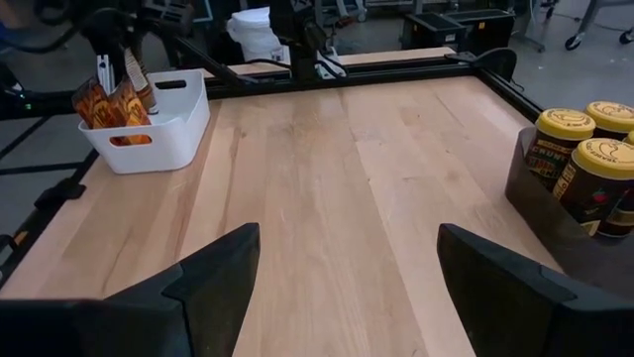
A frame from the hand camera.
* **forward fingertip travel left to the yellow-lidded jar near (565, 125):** 22.0 cm
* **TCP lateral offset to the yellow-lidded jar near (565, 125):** Right by 23.4 cm
